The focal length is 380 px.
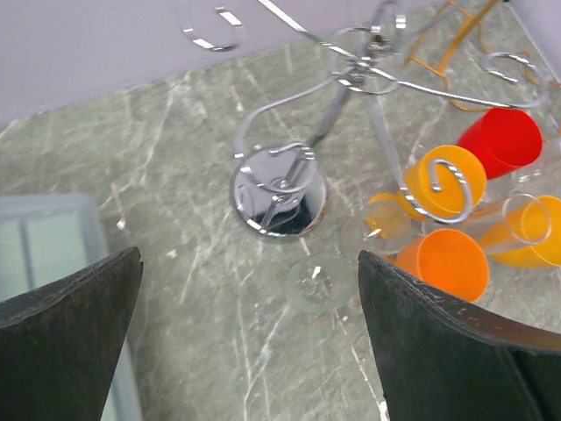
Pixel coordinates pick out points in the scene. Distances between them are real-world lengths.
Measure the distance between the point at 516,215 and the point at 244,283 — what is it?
34.1 cm

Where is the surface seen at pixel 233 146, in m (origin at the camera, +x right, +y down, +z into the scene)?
(-0.073, -0.098, 0.582)

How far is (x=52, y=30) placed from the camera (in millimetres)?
439

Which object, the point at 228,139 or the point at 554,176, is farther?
the point at 228,139

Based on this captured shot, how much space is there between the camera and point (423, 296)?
0.097 m

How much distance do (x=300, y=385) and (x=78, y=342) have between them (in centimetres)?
46.1

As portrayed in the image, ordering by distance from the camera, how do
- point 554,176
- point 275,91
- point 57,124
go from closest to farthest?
point 554,176 → point 57,124 → point 275,91

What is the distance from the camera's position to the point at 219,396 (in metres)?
0.481

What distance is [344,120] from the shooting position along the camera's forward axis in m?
0.633

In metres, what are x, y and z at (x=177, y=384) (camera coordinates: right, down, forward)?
(-0.132, 0.223, 0.476)

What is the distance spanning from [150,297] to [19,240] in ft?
0.680

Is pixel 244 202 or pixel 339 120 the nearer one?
pixel 244 202

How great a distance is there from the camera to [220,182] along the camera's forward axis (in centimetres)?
56.2

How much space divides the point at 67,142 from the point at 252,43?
327 mm

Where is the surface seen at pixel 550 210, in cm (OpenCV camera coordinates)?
(32.7, -0.1, 47.1)

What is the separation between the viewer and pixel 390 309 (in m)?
0.112

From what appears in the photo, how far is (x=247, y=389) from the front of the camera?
0.490m

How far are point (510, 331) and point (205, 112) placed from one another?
56.8cm

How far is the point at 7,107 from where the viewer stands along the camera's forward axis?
0.508 meters

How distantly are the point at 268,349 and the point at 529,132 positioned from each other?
0.439 metres

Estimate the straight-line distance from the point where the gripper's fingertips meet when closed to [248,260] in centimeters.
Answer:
39.4

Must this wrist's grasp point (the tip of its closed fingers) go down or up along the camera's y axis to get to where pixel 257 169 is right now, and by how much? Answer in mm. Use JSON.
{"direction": "up", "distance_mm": 80}

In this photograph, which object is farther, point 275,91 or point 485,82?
point 485,82

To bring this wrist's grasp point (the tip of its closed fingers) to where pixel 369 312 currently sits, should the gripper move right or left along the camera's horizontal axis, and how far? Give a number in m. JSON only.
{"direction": "right", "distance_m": 0.044}

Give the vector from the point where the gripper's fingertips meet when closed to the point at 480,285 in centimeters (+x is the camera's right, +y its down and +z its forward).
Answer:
(23.0, 6.3, 27.0)

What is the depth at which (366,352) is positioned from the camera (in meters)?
0.534

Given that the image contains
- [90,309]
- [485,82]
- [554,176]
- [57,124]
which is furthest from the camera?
[485,82]
